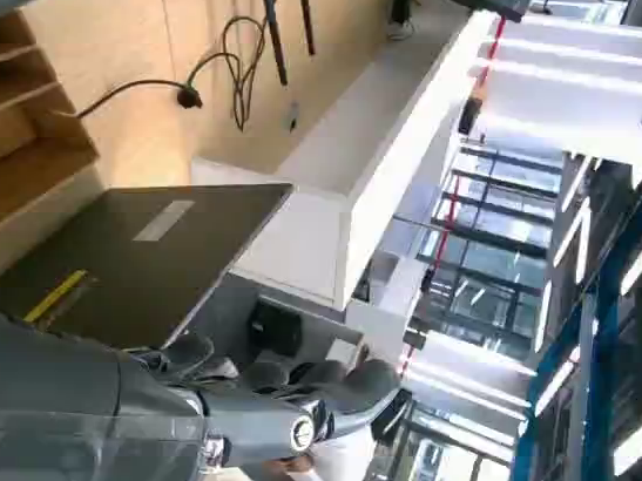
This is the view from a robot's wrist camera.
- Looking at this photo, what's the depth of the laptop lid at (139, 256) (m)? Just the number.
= 0.411
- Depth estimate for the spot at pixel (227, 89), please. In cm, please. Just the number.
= 74.2
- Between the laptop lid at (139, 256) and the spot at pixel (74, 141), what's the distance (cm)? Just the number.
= 13.1
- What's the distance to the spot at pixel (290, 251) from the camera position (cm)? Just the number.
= 74.3
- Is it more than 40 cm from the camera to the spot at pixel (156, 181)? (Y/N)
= Y
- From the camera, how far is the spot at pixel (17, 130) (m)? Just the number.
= 0.428
